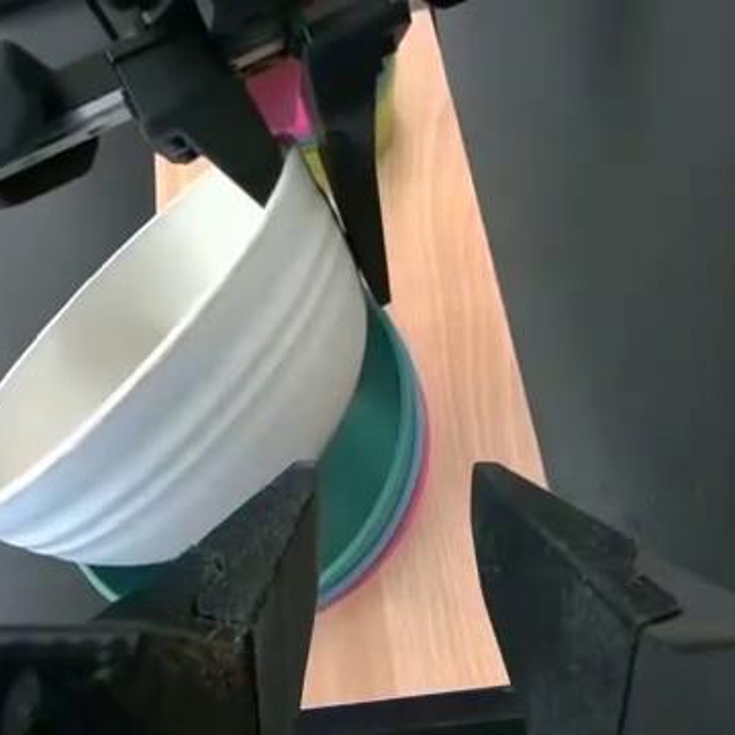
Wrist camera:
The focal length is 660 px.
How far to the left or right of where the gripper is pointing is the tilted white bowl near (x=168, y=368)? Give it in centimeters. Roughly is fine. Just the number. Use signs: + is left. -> 5
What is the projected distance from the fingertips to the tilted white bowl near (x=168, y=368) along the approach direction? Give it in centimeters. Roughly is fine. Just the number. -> 4
